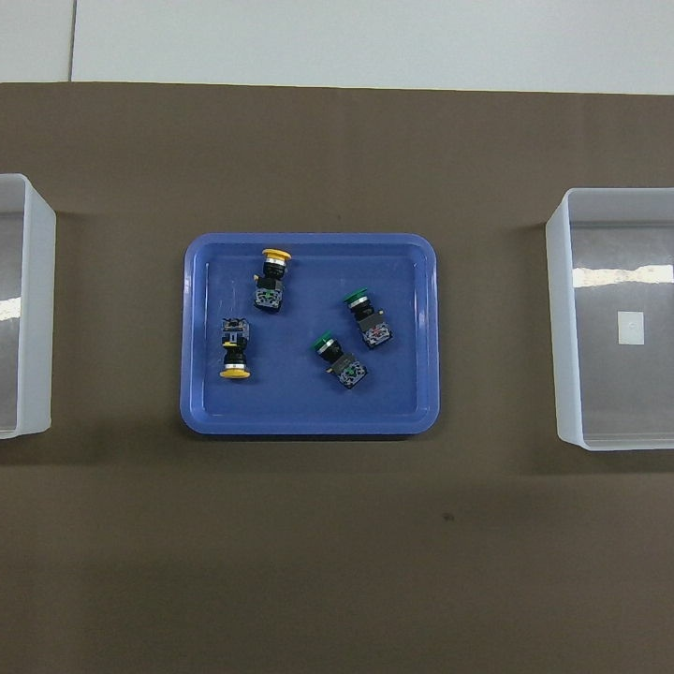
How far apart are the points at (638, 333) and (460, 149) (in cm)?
35.9
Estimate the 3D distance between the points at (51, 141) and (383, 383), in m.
0.583
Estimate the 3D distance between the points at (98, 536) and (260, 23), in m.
0.759
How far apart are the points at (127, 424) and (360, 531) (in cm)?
34.1
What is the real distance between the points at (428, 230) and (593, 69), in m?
0.350
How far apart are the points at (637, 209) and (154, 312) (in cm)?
68.4
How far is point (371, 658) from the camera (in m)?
0.824
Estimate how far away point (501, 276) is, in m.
0.894
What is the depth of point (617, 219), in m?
0.897
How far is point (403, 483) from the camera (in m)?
0.856
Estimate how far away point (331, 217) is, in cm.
90.2
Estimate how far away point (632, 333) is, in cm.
88.7
